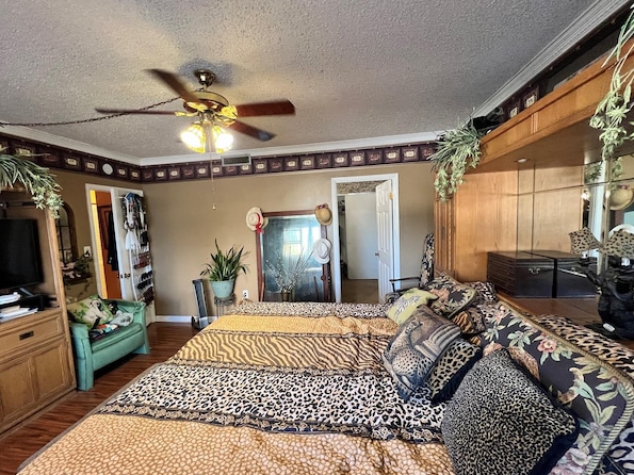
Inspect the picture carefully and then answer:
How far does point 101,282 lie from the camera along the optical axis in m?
3.64

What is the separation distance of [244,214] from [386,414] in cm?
343

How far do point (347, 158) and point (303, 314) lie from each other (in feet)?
7.46

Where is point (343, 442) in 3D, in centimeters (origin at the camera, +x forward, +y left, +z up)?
(107, -10, -81)

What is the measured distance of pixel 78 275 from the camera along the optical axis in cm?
327

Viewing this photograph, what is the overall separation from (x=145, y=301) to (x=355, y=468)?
4194 millimetres

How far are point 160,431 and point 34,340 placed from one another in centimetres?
206

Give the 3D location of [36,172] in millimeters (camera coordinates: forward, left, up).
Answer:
(2272, 2332, 542)

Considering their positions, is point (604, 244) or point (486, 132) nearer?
point (604, 244)

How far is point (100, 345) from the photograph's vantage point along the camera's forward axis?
2747mm

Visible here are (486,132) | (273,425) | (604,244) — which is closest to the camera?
(273,425)

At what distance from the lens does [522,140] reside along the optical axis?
145 cm

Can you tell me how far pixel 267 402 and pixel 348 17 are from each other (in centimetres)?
199

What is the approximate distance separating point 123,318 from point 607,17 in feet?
15.0

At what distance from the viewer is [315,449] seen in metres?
1.04

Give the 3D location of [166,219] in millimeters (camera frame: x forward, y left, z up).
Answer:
(4322, 2379, 272)

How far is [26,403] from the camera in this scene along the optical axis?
2.18 m

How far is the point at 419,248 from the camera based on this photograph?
147 inches

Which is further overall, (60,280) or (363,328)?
(60,280)

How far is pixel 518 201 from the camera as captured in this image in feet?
7.12

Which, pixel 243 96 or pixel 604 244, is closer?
pixel 604 244

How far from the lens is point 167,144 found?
351cm

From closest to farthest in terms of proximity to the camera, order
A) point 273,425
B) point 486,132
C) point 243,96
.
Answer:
point 273,425 → point 486,132 → point 243,96
